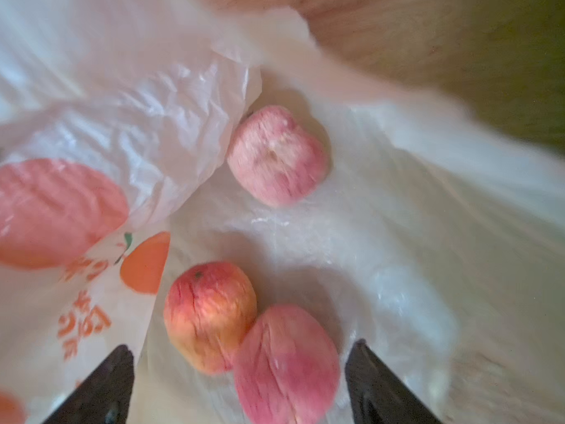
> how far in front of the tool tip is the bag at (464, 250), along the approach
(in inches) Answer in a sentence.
Ignoring sideways offset, the bag at (464, 250) is ahead of the fingertips along the tool axis by 2.8in.
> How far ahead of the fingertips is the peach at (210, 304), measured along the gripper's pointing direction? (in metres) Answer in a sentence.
The approach depth from the fingertips to the peach at (210, 304) is about 0.078m.
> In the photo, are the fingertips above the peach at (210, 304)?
No.
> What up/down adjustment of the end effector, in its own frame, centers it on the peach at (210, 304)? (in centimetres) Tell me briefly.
Move 5.6cm down.
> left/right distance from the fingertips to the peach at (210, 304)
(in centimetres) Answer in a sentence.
The side offset from the fingertips to the peach at (210, 304) works out to 2.3cm to the left.
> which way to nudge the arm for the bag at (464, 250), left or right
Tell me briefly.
Measured against the claw, the bag at (464, 250) lies right.
